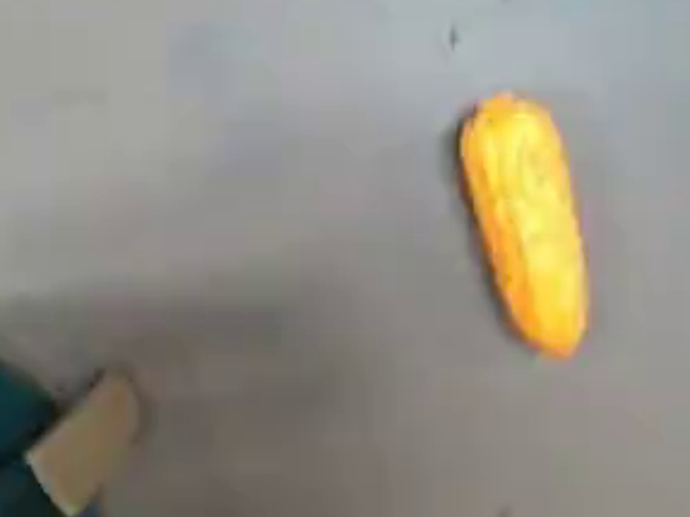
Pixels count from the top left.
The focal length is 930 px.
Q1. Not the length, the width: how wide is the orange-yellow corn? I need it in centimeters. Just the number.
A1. 4.6

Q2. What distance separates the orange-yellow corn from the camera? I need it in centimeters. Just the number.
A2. 44.3

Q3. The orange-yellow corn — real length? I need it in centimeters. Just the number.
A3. 13.7

